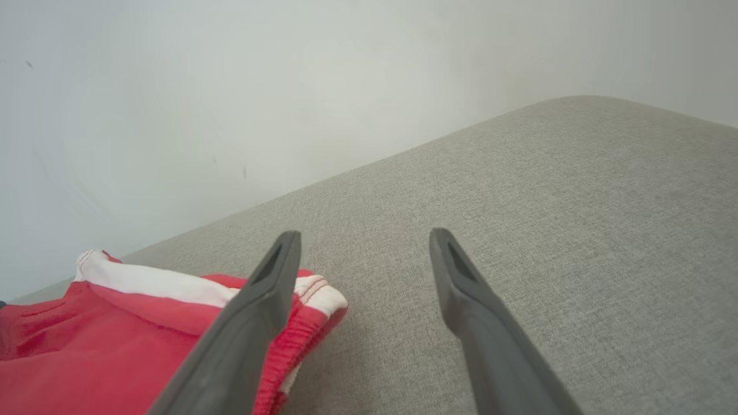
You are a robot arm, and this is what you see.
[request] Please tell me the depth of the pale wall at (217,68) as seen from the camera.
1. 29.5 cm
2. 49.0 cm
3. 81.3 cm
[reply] 2
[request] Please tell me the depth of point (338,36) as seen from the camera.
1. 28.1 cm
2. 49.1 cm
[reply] 2
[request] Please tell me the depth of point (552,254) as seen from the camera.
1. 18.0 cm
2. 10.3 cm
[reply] 1
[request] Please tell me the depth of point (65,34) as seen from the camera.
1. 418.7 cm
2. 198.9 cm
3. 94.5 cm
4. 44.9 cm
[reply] 4
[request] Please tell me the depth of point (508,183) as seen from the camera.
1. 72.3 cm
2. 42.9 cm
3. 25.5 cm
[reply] 3
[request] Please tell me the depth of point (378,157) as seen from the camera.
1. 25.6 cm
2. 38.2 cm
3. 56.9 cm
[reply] 3
